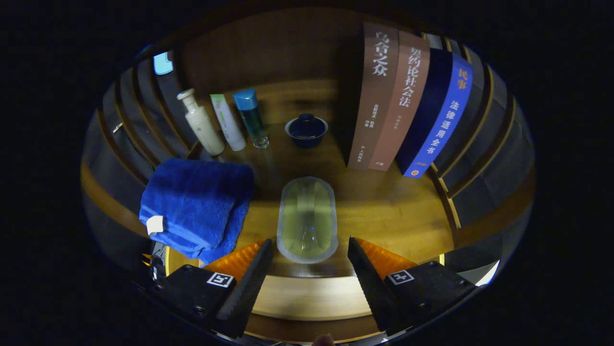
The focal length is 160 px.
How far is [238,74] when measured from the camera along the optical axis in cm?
22.2

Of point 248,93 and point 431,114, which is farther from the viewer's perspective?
point 248,93

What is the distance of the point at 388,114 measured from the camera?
159mm

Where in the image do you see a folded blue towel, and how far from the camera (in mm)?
[199,204], 160 mm

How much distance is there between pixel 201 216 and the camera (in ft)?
0.498

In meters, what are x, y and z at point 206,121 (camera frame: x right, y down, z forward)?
(-0.197, -0.125, 0.228)

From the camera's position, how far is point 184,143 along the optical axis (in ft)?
0.869

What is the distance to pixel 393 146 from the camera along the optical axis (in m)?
0.204

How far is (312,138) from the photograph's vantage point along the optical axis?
0.823ft

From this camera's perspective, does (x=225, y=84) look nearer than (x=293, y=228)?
No

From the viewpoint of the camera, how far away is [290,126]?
0.263m

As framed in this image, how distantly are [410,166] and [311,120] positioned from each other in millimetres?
192

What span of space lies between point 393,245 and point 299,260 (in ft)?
0.415

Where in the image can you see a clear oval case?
[307, 218]

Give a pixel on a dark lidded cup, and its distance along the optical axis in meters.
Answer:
(307, 130), 0.252 meters

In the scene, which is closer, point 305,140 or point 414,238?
point 414,238

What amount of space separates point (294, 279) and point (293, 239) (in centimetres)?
6.2

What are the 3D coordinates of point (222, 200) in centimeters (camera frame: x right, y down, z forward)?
(-10.7, 2.9, 16.8)

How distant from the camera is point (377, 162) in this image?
23.9cm

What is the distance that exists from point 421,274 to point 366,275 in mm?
42
